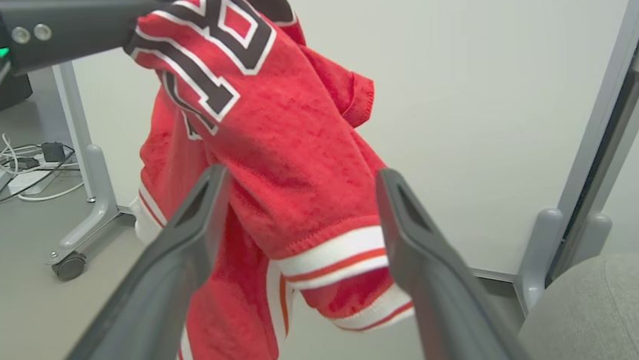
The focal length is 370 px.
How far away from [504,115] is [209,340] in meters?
0.563

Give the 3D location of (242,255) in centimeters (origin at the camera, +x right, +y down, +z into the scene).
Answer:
(-3.7, 3.5, 17.6)

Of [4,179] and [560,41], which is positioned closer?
[560,41]

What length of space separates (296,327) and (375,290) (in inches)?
24.33

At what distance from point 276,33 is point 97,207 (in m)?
0.900

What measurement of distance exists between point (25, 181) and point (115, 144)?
0.531 metres

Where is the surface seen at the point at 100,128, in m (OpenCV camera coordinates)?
(-0.484, -0.113, 0.786)

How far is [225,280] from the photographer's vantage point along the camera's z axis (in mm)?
178

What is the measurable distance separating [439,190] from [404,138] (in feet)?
0.395

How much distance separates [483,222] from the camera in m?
0.694

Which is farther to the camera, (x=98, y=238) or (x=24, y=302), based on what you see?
(x=98, y=238)

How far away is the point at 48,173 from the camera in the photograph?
111.5 centimetres

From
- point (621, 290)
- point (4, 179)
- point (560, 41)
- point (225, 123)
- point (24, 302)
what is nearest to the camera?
point (225, 123)

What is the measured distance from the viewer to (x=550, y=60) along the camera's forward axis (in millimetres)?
536

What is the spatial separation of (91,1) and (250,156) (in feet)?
0.233

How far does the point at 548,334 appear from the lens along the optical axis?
41.3 centimetres

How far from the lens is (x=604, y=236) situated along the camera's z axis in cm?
65.0

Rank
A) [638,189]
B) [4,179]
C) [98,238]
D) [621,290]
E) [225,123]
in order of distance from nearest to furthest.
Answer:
1. [225,123]
2. [621,290]
3. [638,189]
4. [98,238]
5. [4,179]

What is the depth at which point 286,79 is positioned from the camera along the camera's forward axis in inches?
5.21

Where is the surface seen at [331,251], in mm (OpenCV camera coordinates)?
(4, 25, 130)

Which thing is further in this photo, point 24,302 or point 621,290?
point 24,302

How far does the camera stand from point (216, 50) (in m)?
0.124

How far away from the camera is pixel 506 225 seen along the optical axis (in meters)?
0.688
